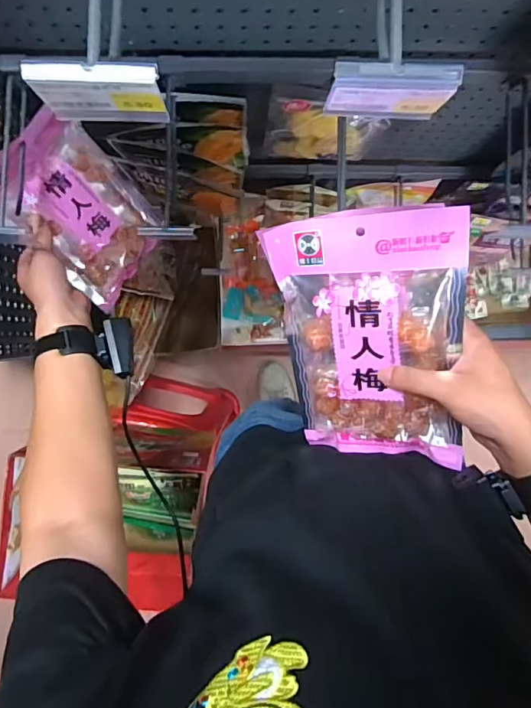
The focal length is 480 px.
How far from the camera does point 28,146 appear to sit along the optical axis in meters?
0.57

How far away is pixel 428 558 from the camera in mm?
342

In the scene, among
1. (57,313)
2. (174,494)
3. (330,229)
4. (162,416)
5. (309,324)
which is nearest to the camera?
(330,229)

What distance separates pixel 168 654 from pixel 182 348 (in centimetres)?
103.8

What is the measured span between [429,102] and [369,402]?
0.29 meters

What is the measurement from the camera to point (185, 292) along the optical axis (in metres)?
1.26

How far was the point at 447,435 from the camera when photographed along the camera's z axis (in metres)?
0.47

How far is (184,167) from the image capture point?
2.039ft

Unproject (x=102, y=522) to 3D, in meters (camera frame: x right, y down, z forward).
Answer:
(-0.149, 0.154, 0.435)

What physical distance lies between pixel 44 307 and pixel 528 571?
0.53 m

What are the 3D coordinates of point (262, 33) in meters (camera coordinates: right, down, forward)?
(-0.003, -0.348, 0.518)

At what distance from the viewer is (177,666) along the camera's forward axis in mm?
308

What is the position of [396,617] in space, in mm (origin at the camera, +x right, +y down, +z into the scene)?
(82, 164, 298)

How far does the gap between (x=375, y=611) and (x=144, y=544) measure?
725 mm

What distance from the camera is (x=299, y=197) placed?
3.068 ft

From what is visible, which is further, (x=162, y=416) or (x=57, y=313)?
(x=162, y=416)

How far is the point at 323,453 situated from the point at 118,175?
0.47m

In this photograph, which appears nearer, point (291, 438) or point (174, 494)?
point (291, 438)

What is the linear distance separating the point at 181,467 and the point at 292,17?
24.43 inches

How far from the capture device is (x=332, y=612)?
31.2 cm

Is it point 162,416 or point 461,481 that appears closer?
point 461,481

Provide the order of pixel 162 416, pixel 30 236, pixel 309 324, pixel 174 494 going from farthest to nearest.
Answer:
pixel 162 416, pixel 174 494, pixel 30 236, pixel 309 324

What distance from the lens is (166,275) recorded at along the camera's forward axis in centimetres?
122.7
